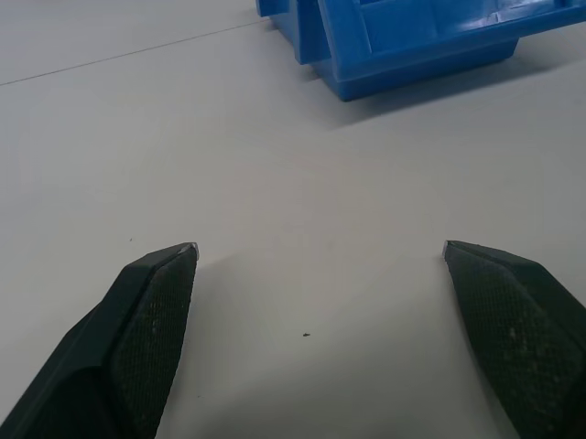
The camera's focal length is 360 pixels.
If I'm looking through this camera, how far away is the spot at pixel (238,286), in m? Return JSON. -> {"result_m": 0.110}
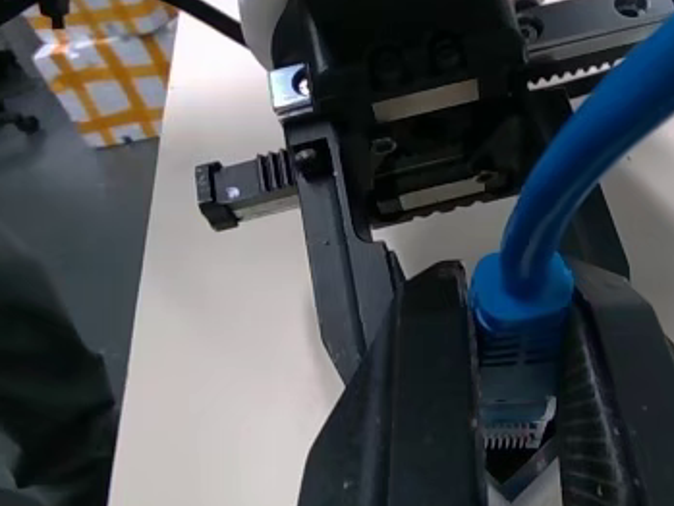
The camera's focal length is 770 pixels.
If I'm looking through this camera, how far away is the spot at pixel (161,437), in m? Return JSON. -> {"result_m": 0.207}
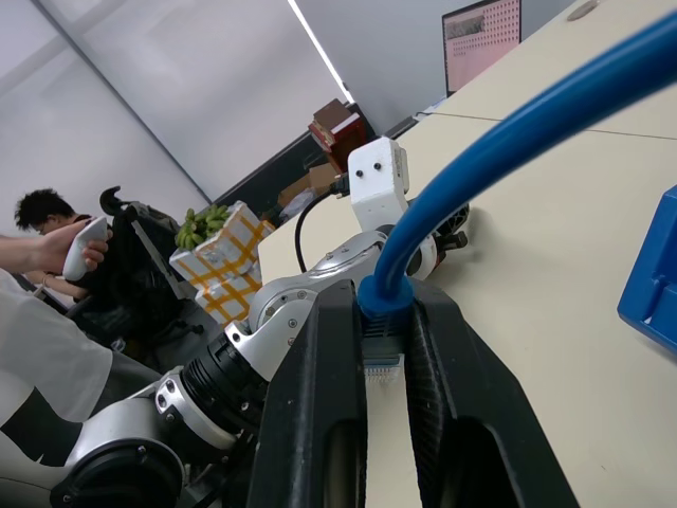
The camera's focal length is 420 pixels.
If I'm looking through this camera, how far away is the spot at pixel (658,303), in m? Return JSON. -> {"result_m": 0.195}
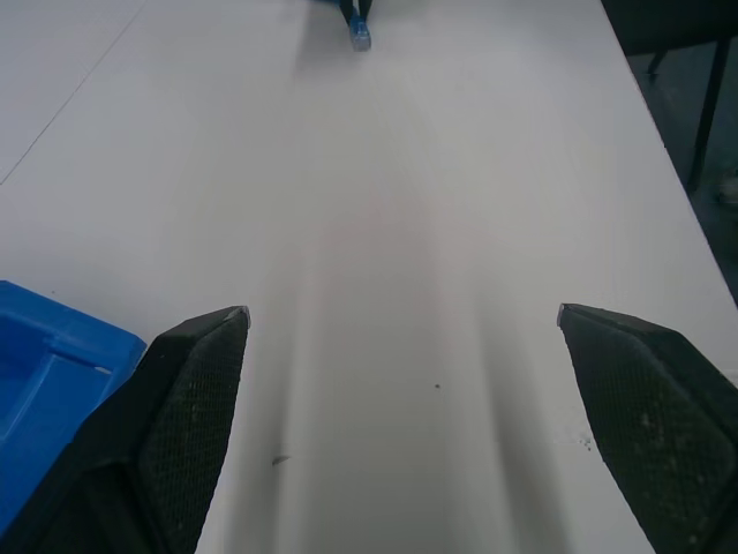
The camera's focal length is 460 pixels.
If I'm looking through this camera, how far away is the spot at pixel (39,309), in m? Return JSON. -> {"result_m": 0.151}
